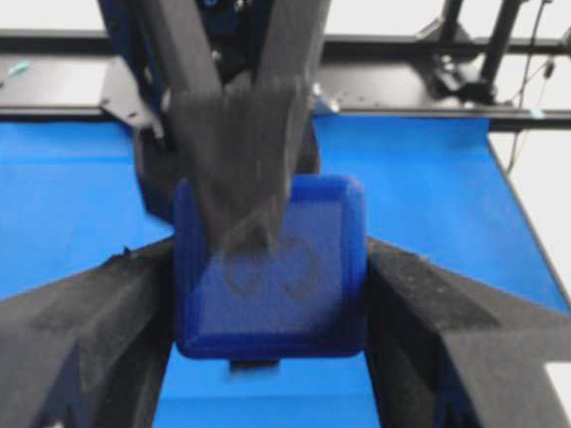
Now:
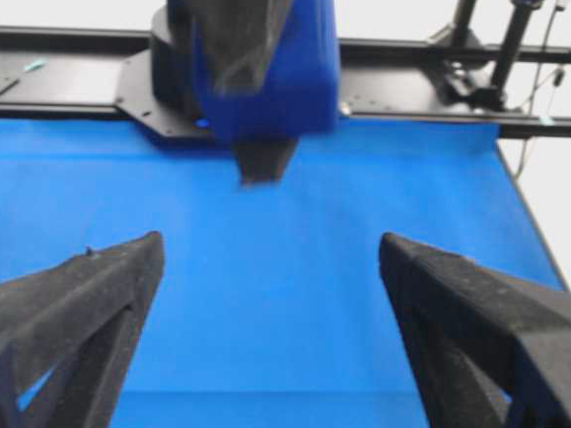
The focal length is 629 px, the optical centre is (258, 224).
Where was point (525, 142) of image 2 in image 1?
[516, 135]
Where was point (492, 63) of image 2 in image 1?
[481, 56]
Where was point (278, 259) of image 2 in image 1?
hidden
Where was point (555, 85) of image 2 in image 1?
[546, 77]
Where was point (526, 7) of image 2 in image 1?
[514, 0]
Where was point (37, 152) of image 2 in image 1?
[22, 156]
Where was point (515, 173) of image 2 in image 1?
[506, 166]
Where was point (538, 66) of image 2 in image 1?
[528, 58]
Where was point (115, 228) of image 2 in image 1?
[102, 231]
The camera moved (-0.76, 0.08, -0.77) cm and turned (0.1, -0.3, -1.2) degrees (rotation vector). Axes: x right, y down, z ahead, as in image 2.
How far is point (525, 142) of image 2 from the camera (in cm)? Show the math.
Match in image 1: (516, 135)
Lens distortion: small
Without the rotation = (516, 135) rotated by (-0.1, 0.3, 1.2) degrees = (522, 141)
Shift in x = 522 - 525 = -3 px, too small to triangulate
Depth ≈ 68.3 cm
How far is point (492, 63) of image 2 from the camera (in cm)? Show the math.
Match in image 1: (481, 56)
Lens distortion: small
Without the rotation = (481, 56) rotated by (-0.1, 0.3, 1.2) degrees = (488, 62)
Shift in x = 488 - 492 = -4 px, too small to triangulate
Depth ≈ 80.4 cm
